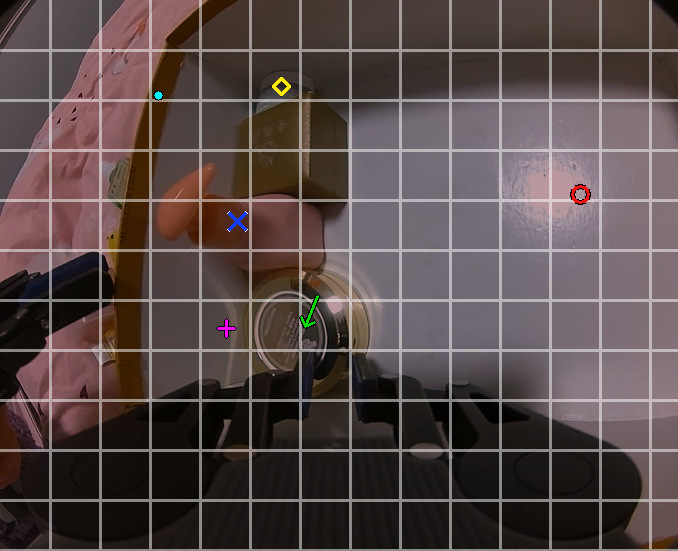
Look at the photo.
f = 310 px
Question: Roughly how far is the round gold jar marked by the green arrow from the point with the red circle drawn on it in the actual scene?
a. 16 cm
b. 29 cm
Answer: a

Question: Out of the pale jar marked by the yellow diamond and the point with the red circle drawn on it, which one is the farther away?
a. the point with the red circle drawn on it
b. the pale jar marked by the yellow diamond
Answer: b

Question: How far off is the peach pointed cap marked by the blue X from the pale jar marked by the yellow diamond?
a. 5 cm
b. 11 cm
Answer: b

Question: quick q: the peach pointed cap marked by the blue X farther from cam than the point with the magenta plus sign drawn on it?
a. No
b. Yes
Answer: a

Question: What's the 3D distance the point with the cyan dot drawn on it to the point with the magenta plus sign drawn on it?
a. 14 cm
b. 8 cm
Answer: a

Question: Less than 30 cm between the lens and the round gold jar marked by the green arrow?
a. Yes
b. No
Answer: a

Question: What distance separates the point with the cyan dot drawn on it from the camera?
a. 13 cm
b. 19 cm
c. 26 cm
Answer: a

